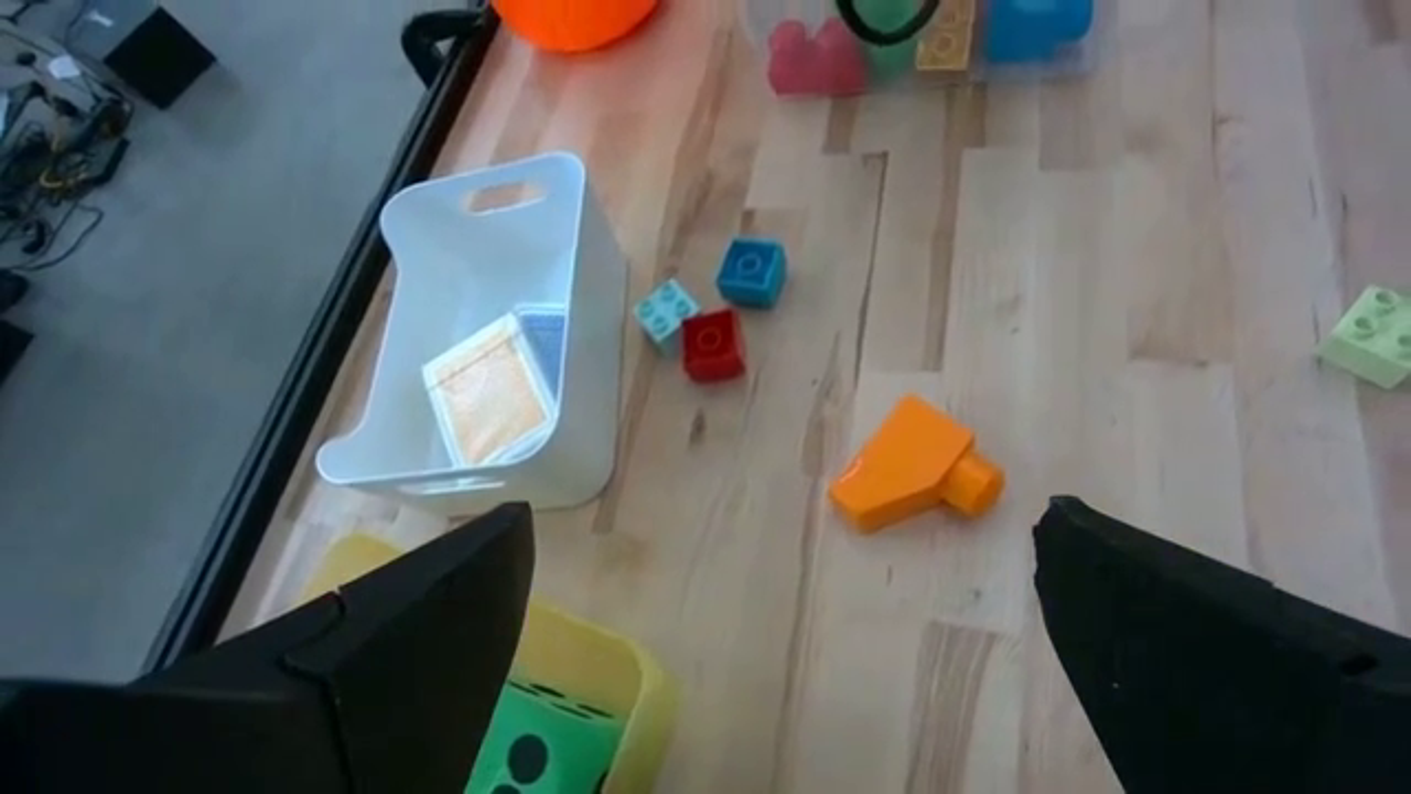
Side to side, the width of the blue brick at (x=752, y=276) is about 0.039 metres.
Measured from the camera, the blue brick at (x=752, y=276) is 0.412 metres away.
